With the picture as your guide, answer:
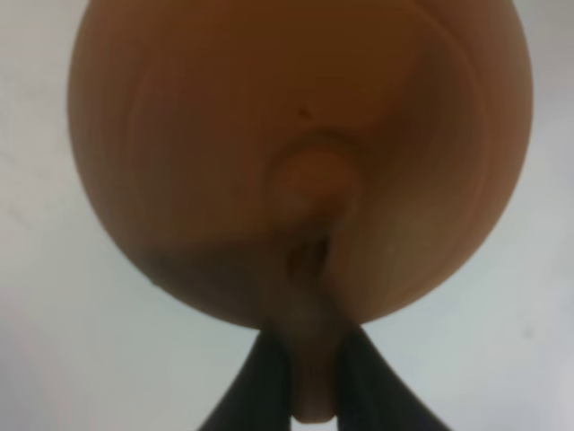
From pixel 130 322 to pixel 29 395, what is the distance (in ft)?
0.205

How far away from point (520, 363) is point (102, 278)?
203 mm

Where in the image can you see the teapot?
(296, 153)

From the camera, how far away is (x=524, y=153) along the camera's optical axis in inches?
9.12

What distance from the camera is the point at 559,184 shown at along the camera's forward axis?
0.780ft

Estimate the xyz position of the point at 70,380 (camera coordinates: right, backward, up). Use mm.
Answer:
(-100, -256, -75)

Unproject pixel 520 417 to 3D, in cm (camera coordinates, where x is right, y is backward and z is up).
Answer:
(12.1, -28.0, -10.1)

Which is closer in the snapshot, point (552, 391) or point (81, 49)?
point (81, 49)

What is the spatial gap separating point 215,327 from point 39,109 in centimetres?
11.9

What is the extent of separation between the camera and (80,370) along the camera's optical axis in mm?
254

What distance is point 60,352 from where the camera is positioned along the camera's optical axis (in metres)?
0.251

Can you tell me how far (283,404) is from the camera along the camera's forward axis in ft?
0.325

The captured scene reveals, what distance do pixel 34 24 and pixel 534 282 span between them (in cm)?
23.9

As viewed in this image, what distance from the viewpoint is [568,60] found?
0.723 ft

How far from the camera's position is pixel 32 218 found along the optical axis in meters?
0.229

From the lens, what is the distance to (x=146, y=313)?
0.247 m
